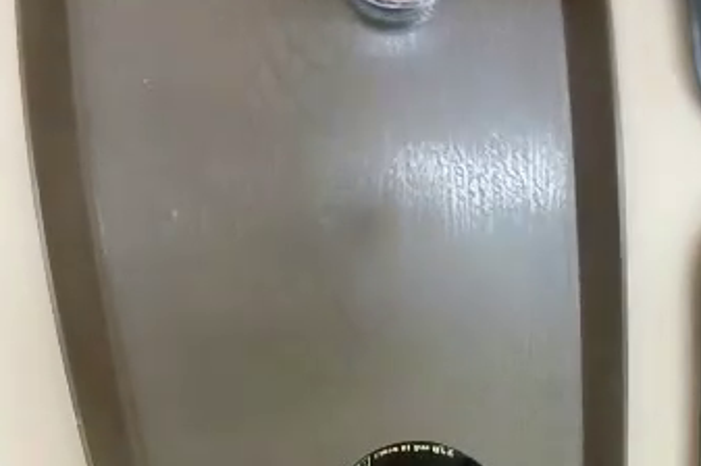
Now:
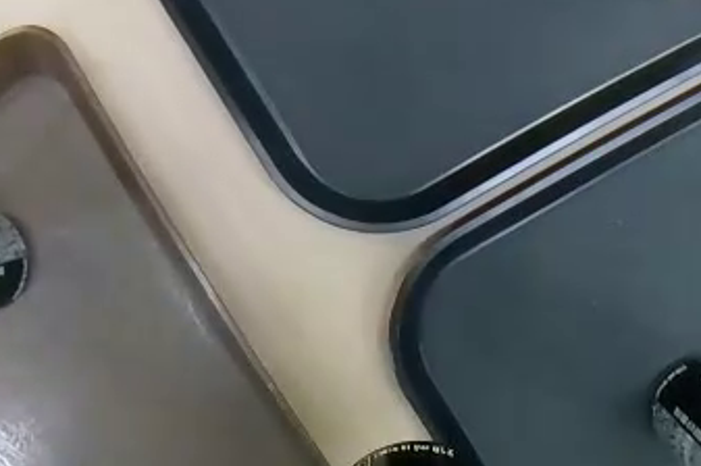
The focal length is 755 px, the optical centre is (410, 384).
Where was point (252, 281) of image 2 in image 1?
[622, 134]
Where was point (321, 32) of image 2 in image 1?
out of view
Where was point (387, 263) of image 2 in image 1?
out of view
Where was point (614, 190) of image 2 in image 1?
out of view
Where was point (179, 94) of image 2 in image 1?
out of view
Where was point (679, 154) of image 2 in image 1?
out of view
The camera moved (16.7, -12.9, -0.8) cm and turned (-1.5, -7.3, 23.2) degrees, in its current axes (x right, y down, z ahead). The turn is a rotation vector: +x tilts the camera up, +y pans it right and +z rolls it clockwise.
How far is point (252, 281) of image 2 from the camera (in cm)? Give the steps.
In image 1: (622, 134)
Lens distortion: too large to triangulate
Estimated depth ≈ 35.3 cm
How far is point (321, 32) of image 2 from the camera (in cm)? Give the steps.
In image 1: out of view, so can't triangulate
Estimated depth ≈ 31.6 cm
